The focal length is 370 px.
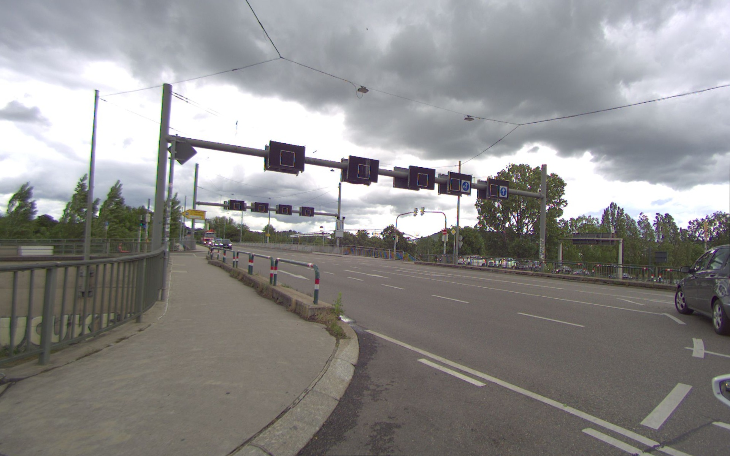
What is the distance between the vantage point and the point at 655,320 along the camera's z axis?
24.1 ft

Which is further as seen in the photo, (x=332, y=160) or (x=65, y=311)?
(x=65, y=311)

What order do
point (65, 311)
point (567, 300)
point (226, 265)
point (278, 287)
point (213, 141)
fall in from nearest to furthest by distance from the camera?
1. point (278, 287)
2. point (567, 300)
3. point (226, 265)
4. point (213, 141)
5. point (65, 311)

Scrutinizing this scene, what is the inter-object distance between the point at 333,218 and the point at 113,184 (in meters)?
27.0

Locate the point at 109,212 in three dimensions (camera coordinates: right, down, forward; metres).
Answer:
(-26.34, -1.82, 38.14)

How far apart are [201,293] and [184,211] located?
41.6 meters

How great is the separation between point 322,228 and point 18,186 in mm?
35664

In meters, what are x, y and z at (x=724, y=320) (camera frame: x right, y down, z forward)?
(5.94, 1.43, 6.23)

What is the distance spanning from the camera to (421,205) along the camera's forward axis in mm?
47024

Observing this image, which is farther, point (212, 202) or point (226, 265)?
point (212, 202)

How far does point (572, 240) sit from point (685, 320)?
226ft

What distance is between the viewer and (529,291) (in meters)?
11.6

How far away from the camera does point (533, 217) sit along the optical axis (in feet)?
220

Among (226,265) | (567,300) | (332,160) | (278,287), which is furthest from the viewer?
(332,160)

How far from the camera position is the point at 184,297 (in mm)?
7739

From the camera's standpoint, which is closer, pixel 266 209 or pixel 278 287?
pixel 278 287

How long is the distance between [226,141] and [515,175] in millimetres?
65047

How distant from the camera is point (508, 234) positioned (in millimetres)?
73098

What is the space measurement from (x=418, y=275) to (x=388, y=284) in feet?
13.5

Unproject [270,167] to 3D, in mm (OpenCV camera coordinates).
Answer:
(-4989, -3103, 19099)

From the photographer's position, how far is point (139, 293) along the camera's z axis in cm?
578

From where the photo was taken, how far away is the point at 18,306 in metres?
25.5

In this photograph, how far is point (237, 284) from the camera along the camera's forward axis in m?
10.6
